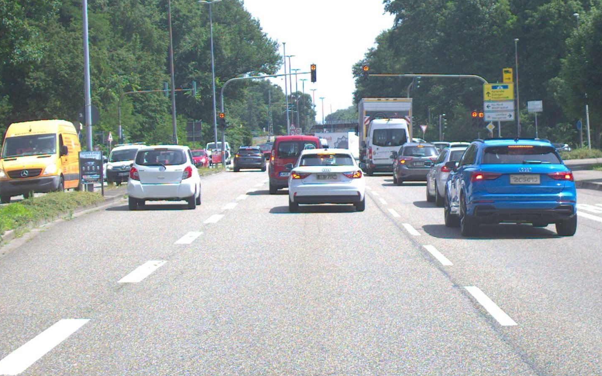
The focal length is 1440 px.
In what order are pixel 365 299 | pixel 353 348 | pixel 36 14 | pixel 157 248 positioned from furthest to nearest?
1. pixel 36 14
2. pixel 157 248
3. pixel 365 299
4. pixel 353 348

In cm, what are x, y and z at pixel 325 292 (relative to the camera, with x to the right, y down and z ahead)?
(25, 105, 1462)

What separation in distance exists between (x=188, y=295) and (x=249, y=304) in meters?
1.01

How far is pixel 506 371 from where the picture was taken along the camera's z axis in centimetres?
965

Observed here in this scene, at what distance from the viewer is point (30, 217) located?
2553cm

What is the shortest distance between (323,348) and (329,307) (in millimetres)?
2653

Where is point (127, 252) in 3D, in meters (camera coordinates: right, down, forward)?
(-2.40, 0.89, 19.92)

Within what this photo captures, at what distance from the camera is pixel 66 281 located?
1604cm

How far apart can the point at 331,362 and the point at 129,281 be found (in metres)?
6.21

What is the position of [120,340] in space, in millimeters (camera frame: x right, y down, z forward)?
(-1380, 1160, 11026)

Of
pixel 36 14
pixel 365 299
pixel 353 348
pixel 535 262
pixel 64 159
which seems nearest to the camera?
pixel 353 348

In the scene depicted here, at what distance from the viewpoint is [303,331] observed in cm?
1168

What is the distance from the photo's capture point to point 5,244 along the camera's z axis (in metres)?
21.4

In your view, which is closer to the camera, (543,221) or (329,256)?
(329,256)

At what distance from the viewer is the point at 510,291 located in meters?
14.7

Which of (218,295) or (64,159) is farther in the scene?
(64,159)

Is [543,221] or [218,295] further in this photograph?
[543,221]

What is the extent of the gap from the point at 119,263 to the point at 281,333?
7.24 meters

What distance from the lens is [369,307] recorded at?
43.5ft

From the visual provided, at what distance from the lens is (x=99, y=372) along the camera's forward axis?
9577mm

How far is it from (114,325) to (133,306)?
5.13ft

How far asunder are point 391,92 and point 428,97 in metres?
1.92

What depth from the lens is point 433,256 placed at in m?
19.1
